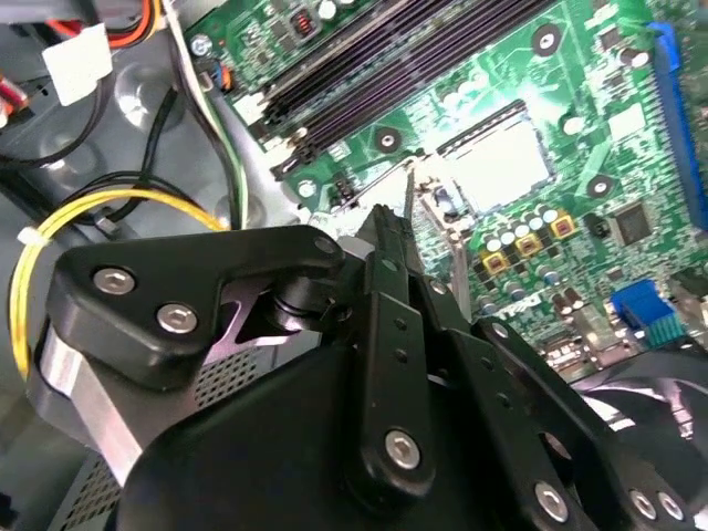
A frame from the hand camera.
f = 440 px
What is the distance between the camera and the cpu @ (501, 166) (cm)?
approx. 19.9 cm

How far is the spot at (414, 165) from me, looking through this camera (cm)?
approx. 20.2 cm

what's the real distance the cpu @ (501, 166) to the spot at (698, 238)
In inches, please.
approx. 4.7 in

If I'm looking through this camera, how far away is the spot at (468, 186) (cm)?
approx. 20.3 cm

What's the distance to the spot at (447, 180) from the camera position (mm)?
approx. 204 mm

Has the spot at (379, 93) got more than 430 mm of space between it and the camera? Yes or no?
no

